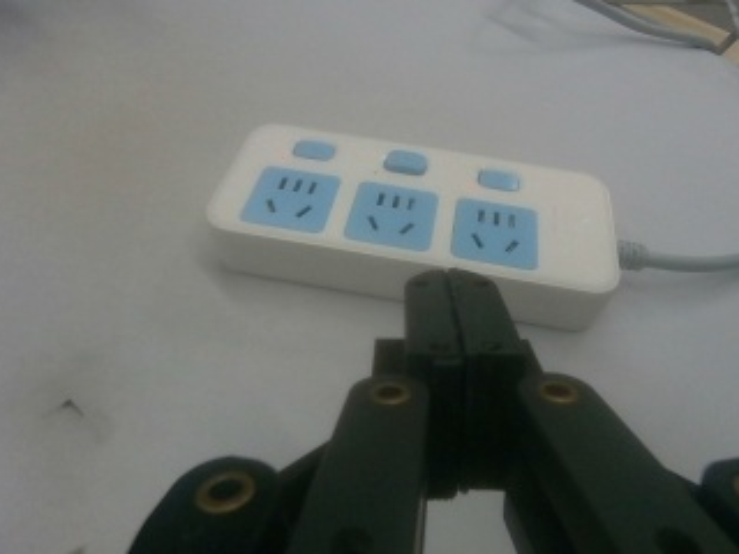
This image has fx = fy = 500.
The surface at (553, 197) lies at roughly 0.216 m from the camera.
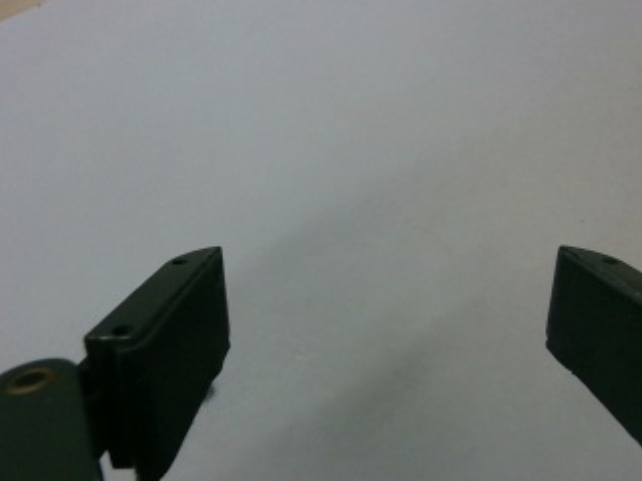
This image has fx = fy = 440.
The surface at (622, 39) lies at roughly 0.206 m from the camera.
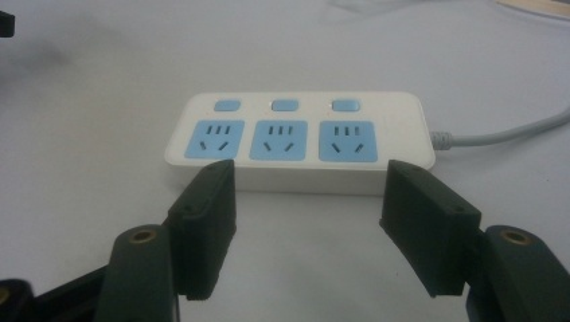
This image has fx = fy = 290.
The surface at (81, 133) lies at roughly 0.250 m from the camera.
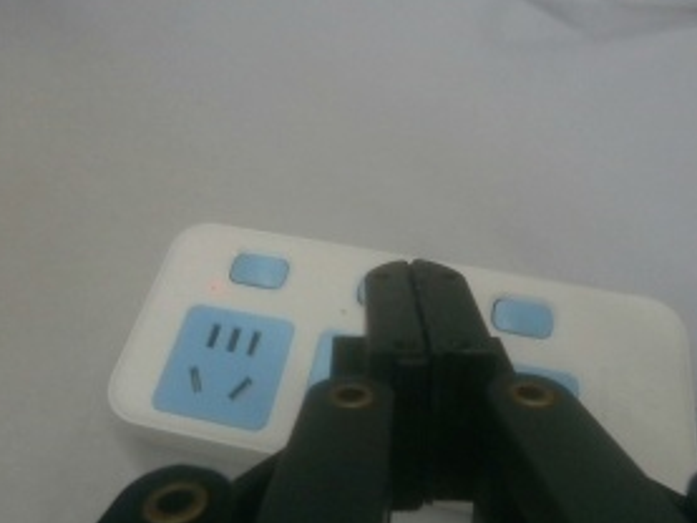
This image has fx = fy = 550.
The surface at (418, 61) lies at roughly 0.275 m from the camera.
